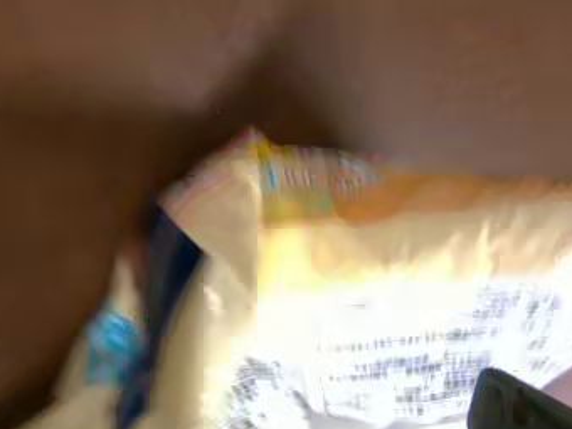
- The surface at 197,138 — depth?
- ~163 mm
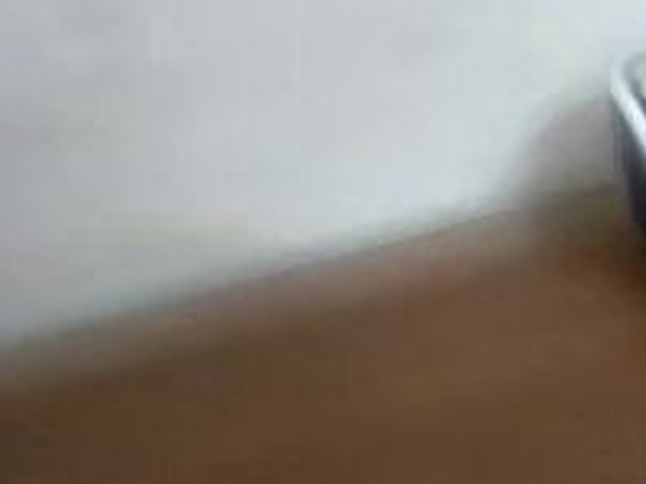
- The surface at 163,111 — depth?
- ~583 mm
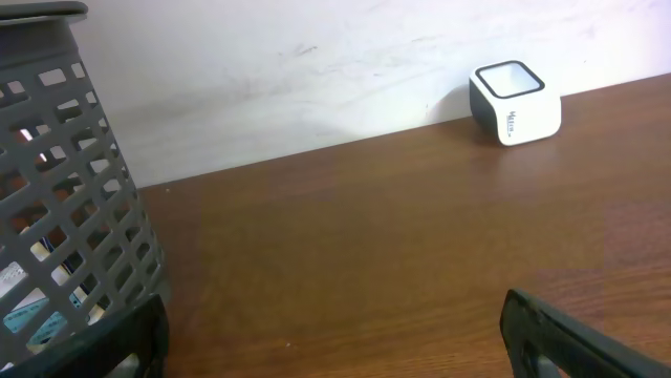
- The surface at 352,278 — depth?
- ~337 mm
